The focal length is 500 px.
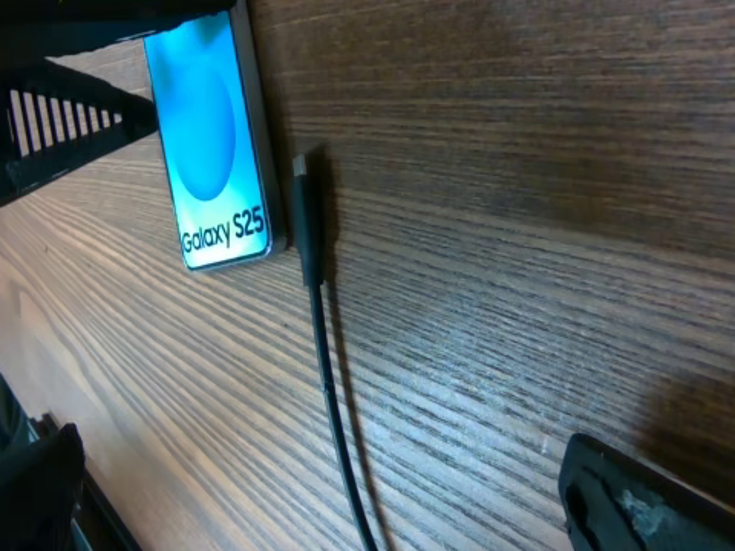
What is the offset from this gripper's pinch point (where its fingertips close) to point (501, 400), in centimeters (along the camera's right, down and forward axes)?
(4.1, -0.5, 2.8)

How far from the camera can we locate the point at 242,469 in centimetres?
21.5

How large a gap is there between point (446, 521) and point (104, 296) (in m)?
0.258

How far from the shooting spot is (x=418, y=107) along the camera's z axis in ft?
0.409

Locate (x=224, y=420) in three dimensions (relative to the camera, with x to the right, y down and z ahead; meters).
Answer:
(-0.065, 0.065, 0.219)

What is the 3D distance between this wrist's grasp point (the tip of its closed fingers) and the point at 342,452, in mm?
70

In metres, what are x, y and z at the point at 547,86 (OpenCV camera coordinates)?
(0.036, -0.038, 0.104)

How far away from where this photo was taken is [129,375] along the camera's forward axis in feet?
0.971

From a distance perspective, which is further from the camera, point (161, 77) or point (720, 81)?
point (161, 77)

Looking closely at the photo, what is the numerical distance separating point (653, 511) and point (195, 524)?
9.90 inches

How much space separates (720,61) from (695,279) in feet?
0.118

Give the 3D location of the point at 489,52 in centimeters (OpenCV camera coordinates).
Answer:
(2.6, -4.9, 11.1)

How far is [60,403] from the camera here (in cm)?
43.3

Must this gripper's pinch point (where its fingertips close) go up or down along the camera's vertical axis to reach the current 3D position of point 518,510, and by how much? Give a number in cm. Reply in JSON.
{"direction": "down", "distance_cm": 2.2}

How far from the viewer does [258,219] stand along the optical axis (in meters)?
0.164

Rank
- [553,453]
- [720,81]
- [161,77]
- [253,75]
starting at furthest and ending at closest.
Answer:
[161,77], [253,75], [553,453], [720,81]

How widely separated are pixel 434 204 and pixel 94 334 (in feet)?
0.982

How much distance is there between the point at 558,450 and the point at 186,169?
0.158 meters

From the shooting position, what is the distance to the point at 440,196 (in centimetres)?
12.5

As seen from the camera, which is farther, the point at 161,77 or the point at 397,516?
the point at 161,77

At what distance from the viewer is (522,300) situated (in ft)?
0.376

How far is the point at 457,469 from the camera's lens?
13.4cm

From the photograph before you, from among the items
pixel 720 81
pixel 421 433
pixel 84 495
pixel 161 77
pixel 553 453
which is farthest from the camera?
pixel 84 495

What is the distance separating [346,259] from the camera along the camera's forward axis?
0.150m

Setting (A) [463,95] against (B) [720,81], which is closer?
(B) [720,81]

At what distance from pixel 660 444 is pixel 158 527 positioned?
0.998 feet

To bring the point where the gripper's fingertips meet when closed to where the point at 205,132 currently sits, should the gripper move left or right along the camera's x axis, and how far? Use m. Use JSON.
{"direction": "left", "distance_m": 0.050}
